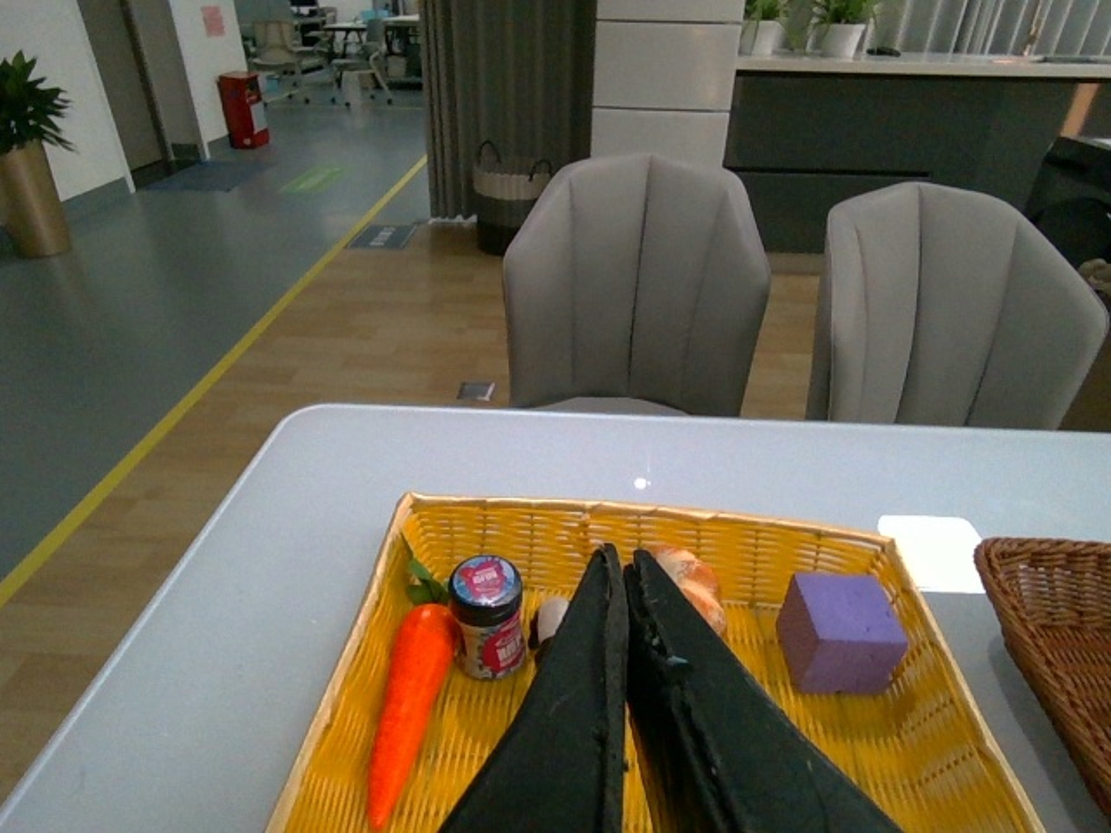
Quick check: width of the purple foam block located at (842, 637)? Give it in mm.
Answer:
Around 84 millimetres, I'd say.
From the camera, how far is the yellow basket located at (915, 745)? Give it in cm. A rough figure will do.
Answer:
Depth: 43 centimetres.
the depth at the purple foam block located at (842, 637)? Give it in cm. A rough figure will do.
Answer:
Around 44 centimetres.
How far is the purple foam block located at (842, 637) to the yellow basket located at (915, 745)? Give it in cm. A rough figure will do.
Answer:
The distance is about 8 centimetres.
